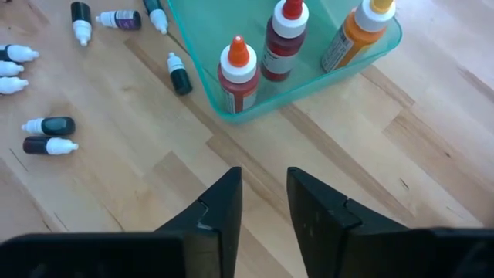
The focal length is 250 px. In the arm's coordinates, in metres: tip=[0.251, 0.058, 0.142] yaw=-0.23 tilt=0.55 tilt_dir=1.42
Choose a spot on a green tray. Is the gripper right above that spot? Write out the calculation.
Green tray: at (309, 85)
Where the gripper would land: (262, 184)
Error right in the picture: about 0.045 m
Error up in the picture: about 0.094 m
Picture right, in the arm's axes = (cos(yaw), sin(yaw)) = (cos(-0.23), sin(-0.23)) = (0.974, -0.228)
Picture up, in the arm's axes = (-sin(yaw), cos(yaw)) = (0.228, 0.974)
Move = error right * picture right + error up * picture up = 0.045 * (0.974, -0.228) + 0.094 * (0.228, 0.974) = (0.065, 0.081) m
Goal = tip + move = (0.251, 0.058) + (0.065, 0.081) = (0.316, 0.139) m
Distance to move = sqrt(0.065^2 + 0.081^2) = 0.104 m
Lined up (within 0.02 m)? 0.104 >= 0.02, so no
